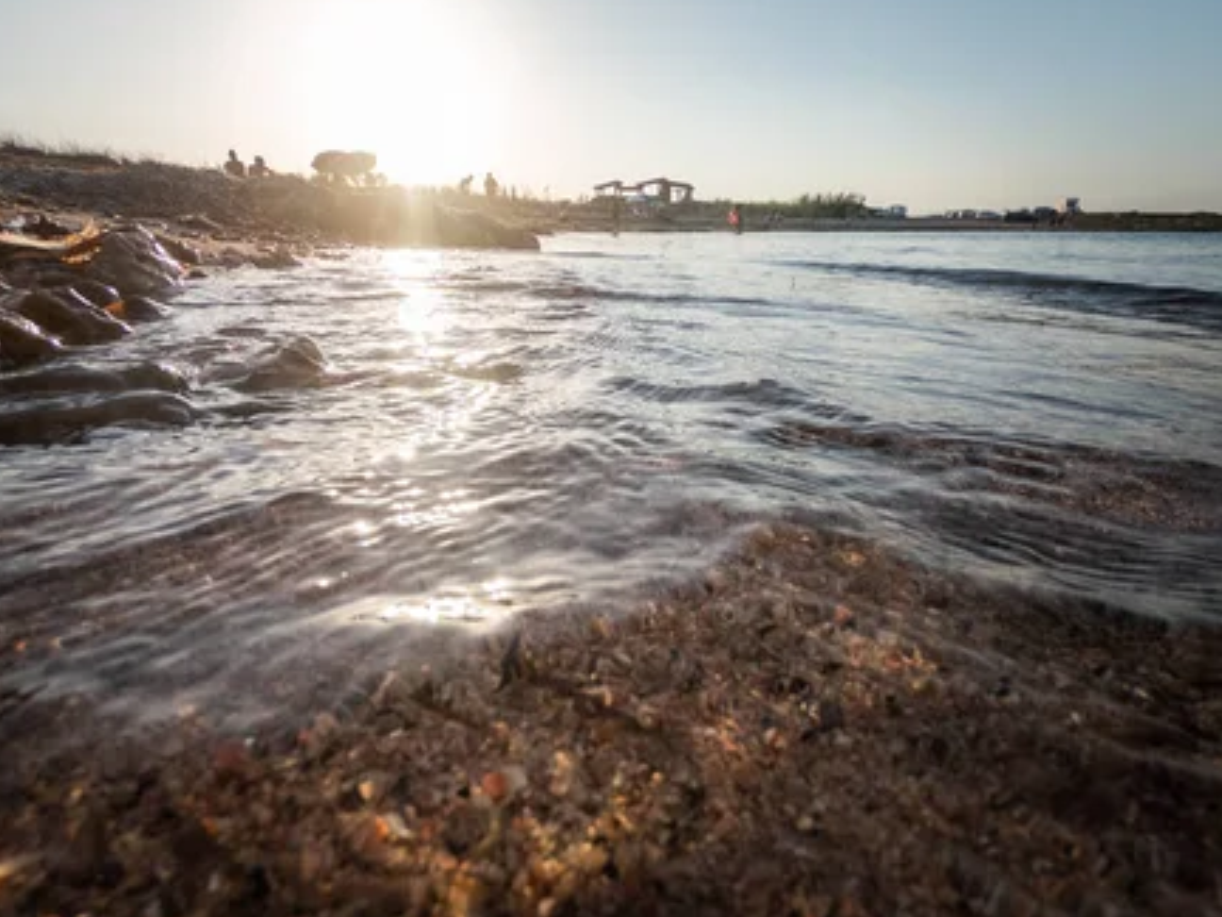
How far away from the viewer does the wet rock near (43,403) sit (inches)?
40.4 inches
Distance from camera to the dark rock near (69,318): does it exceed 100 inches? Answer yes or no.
no
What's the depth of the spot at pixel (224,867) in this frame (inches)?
16.8 inches
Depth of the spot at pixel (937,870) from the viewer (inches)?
17.2 inches
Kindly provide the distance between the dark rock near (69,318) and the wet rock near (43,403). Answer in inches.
21.8 inches
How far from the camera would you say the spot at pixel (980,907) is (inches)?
16.6 inches
